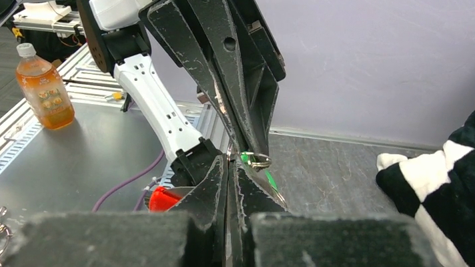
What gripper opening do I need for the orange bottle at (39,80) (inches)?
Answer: 3 inches
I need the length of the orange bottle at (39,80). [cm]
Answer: 20 centimeters
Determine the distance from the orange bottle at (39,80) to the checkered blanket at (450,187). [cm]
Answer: 82 centimeters
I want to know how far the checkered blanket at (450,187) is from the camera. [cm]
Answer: 47 centimeters
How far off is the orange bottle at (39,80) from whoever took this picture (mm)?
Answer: 622 millimeters
